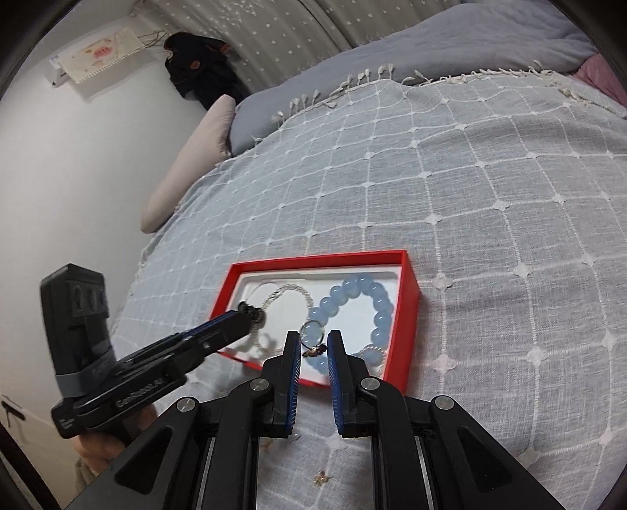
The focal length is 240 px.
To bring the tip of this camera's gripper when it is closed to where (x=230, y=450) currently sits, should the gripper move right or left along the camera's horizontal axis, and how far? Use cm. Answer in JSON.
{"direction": "left", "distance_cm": 2.3}

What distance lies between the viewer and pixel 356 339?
5.83 inches

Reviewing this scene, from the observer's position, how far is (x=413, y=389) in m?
0.15

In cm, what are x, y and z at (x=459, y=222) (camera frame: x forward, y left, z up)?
(19.0, -13.3, 5.0)

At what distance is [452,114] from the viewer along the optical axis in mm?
272

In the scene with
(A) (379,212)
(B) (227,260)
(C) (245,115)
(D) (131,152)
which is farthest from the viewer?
(D) (131,152)

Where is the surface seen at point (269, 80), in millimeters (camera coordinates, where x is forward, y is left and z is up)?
(1663, 420, 1815)

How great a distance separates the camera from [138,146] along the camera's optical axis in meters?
1.27

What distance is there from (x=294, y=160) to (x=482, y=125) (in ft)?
1.16

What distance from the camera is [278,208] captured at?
1.207 feet

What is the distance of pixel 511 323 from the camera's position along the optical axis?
0.13 m

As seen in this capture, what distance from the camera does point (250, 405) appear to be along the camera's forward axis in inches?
2.63

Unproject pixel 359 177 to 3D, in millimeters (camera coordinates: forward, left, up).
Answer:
(300, -60, 132)

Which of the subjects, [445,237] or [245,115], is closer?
[445,237]

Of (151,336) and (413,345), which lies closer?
(413,345)

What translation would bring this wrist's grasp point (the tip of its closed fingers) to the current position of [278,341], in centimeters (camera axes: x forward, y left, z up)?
(6.0, 3.0, -1.6)

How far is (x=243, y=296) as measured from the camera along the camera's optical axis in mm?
241

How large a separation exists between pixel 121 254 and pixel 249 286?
1.57 meters

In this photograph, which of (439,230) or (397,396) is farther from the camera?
(439,230)

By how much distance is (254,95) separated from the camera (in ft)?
2.67

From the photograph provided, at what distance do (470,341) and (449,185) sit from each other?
163 millimetres

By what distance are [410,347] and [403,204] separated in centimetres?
15.3

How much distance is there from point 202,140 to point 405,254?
0.92 meters

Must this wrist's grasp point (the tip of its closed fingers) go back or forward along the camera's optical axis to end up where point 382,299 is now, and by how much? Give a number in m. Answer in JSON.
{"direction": "forward", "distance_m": 0.023}

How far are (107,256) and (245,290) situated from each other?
1.57m

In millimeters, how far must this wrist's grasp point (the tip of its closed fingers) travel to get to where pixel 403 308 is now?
55

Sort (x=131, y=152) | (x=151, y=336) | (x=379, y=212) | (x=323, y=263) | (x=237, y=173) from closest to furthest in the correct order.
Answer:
(x=323, y=263)
(x=379, y=212)
(x=151, y=336)
(x=237, y=173)
(x=131, y=152)
